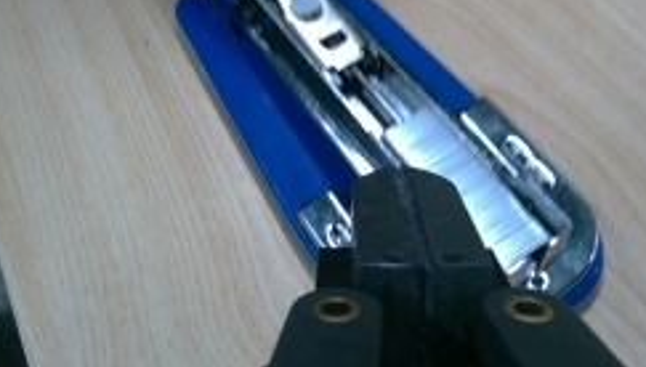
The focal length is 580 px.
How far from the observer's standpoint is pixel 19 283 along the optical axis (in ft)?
0.478

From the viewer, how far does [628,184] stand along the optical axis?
13.7cm

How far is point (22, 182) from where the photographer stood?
0.160 m

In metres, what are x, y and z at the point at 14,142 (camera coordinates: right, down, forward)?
(-0.087, -0.012, 0.167)

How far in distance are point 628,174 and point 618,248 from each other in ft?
0.067

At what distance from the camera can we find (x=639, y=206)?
13.4 centimetres

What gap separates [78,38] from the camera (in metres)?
0.183

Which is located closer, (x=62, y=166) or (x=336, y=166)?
(x=336, y=166)

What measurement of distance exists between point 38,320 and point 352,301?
102 millimetres

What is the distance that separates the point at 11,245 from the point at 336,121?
0.297ft

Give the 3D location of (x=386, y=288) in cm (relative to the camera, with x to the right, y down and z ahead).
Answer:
(0.9, 1.4, 7.6)

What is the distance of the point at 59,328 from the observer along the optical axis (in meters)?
0.139

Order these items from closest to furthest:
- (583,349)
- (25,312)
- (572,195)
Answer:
1. (583,349)
2. (572,195)
3. (25,312)

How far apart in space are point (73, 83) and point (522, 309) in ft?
0.495

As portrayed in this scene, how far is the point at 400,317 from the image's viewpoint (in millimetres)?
77

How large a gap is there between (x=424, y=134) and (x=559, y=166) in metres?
0.056

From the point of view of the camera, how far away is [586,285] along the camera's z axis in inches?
4.71

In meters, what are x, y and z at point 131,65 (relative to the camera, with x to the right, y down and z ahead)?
(-0.057, -0.036, 0.175)

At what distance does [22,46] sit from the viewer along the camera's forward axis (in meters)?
0.184

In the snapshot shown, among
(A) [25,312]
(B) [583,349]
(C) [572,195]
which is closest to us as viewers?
(B) [583,349]

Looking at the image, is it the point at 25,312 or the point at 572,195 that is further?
the point at 25,312

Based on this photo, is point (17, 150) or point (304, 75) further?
point (17, 150)

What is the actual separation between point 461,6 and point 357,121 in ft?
0.227
